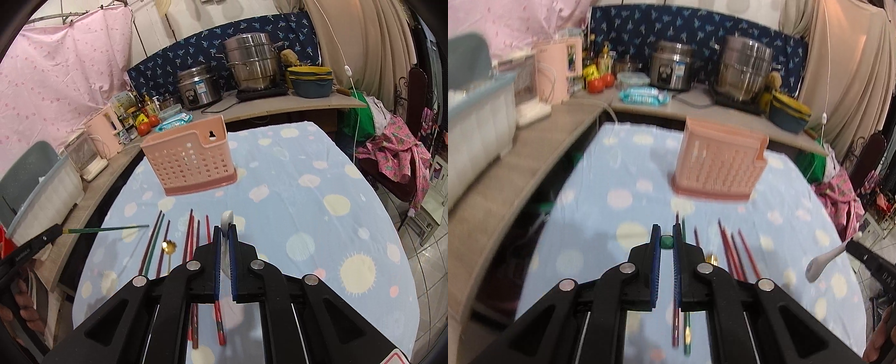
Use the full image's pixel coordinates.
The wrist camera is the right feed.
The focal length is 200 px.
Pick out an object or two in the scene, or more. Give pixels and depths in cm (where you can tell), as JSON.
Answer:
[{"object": "pink perforated utensil basket", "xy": [718, 166], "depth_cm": 36.9}, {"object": "grey-lidded bin", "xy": [456, 120]}, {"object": "white spoon", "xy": [824, 260]}]

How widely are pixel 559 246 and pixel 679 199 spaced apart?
243 mm

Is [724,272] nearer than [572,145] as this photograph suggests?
Yes

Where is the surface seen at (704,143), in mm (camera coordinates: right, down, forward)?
(58, -67, 341)

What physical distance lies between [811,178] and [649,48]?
126.8 cm

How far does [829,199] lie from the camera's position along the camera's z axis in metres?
0.891

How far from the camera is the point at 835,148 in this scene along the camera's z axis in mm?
1110

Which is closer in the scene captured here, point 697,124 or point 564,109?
point 697,124

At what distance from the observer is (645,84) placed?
2.722 ft

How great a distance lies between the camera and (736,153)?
0.355 m

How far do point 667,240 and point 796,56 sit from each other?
1.424 metres

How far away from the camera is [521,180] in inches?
11.69

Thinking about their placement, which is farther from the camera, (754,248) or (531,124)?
(531,124)

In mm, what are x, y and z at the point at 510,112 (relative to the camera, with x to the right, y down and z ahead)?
(-350, -151, 304)

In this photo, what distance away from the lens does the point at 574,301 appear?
0.058 metres

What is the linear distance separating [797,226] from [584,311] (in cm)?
47.7

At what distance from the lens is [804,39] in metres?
0.848

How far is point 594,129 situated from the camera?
0.610 m
